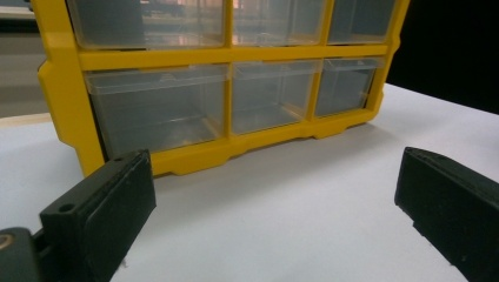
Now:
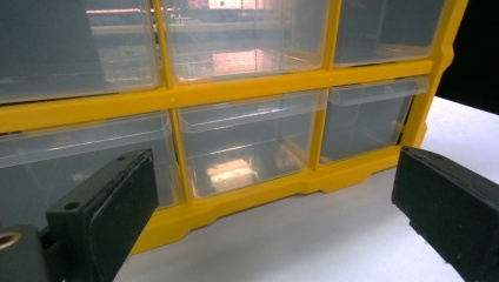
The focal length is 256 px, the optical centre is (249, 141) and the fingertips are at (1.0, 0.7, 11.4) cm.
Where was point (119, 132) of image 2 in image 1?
[198, 74]
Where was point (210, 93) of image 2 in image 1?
[253, 54]
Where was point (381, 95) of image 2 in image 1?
[356, 66]
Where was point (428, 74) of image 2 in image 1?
[384, 55]
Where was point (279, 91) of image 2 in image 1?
[294, 57]
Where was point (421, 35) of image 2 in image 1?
[379, 27]
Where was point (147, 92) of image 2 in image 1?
[216, 49]
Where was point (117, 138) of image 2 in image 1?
[196, 78]
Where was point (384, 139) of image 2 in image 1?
[354, 105]
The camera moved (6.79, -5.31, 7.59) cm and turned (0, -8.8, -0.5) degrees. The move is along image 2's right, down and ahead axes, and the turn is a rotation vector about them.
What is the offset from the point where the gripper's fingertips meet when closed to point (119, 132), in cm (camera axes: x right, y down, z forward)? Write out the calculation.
In image 1: (198, 74)
Lens distortion: small
Corrected for the turn = (198, 74) rotated by (0, 8.8, 0.5) degrees = (239, 75)
Parallax in x = 239 - 119 = 120 px
Pixels from centre = 239 - 249 = -10 px
Depth = (focal length * move right - pixels from centre * move ahead) / parallax = (256 * 6.79 - (-10) * 7.59) / 120 = (1738.24 - (-75.9)) / 120 = 1814.14 / 120 = 15.1 cm
Right of the camera = (x - centre x) * depth / focal length = (119 - 249) * 15.1 / 256 = -7.7 cm
Down from the camera = (y - centre y) * depth / focal length = (132 - 141) * 15.1 / 256 = -0.5 cm
From the fingertips = (right, down, depth) - fingertips = (-7.7, -0.5, 15.1) - (1.0, 0.7, 11.4) = (-8.7, -1.2, 3.7) cm
Between the fingers? no
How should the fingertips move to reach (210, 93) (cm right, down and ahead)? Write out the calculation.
In image 1: (253, 54)
Lens distortion: small
Corrected for the turn = (253, 54) rotated by (0, 8.8, 0.5) degrees = (294, 53)
Parallax in x = 294 - 210 = 84 px
Pixels from centre = 294 - 249 = 45 px
Depth = (focal length * move right - pixels from centre * move ahead) / parallax = (256 * 6.79 - 45 * 7.59) / 84 = (1738.24 - 341.55) / 84 = 1396.69 / 84 = 16.6 cm
Right of the camera = (x - centre x) * depth / focal length = (210 - 249) * 16.6 / 256 = -2.5 cm
Down from the camera = (y - centre y) * depth / focal length = (93 - 141) * 16.6 / 256 = -3.1 cm
From the fingertips = (right, down, depth) - fingertips = (-2.5, -3.1, 16.6) - (1.0, 0.7, 11.4) = (-3.5, -3.8, 5.2) cm
Between the fingers? no
